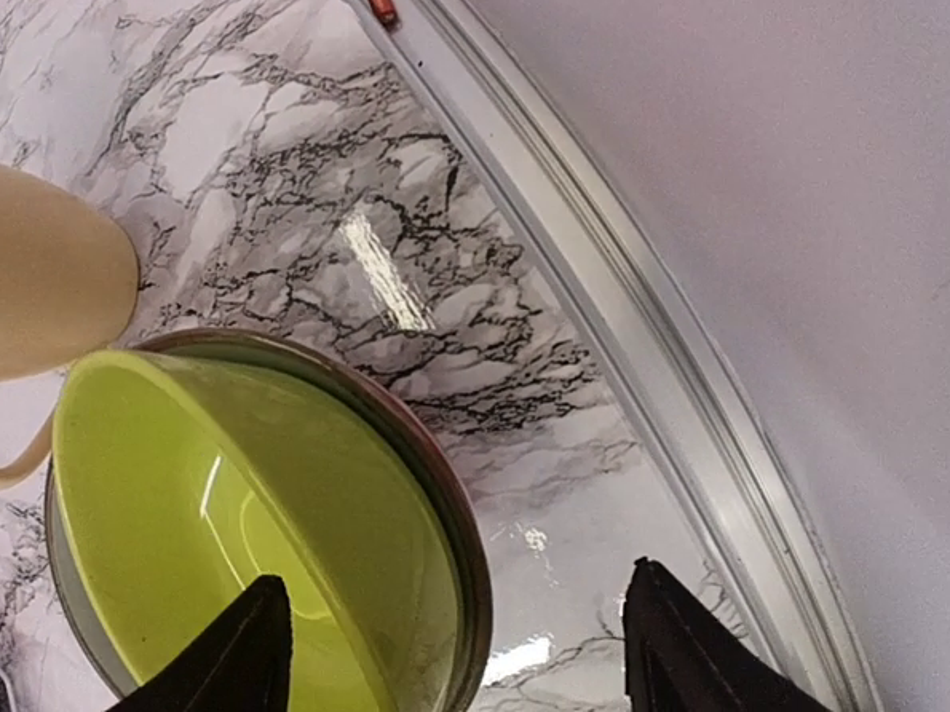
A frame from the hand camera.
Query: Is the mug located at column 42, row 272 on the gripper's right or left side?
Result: Left
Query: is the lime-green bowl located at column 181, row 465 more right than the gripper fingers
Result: No
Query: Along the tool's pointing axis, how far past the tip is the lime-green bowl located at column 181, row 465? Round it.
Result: 5 cm
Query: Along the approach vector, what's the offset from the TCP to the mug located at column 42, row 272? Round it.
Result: 8 cm
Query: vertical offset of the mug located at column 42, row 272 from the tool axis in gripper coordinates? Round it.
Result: 4 cm up
